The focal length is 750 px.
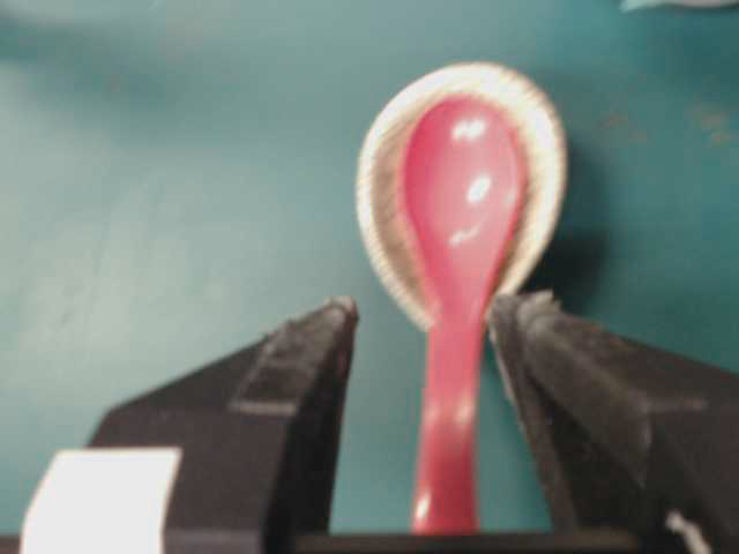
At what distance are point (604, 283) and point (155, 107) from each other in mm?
187

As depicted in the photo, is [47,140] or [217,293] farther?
[47,140]

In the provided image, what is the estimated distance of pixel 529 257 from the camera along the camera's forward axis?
0.215 meters

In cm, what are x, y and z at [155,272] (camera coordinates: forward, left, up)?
(27.3, 7.6, 0.5)

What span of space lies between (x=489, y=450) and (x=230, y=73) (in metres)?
0.178

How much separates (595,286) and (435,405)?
74 millimetres

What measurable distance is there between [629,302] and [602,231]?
25 millimetres

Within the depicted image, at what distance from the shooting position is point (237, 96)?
0.294 meters

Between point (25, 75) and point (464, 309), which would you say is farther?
point (25, 75)

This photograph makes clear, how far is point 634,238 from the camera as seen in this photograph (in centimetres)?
23.4

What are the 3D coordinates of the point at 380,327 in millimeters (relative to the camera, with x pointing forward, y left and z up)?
(245, -5, -13)

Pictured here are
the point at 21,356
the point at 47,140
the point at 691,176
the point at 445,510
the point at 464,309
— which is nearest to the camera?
the point at 445,510

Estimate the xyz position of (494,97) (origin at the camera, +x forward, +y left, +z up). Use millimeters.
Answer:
(235, -41, 60)

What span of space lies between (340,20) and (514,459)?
181 millimetres

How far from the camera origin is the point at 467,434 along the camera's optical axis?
0.603 feet

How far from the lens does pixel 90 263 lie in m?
0.281

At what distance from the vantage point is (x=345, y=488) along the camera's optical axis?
0.228 metres

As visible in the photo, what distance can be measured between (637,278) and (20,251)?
226mm

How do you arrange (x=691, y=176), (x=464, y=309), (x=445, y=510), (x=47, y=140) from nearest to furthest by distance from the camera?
1. (x=445, y=510)
2. (x=464, y=309)
3. (x=691, y=176)
4. (x=47, y=140)

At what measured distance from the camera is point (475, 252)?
0.723ft

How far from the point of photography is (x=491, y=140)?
0.232 metres

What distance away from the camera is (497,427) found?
224 mm

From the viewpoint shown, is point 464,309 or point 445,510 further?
point 464,309
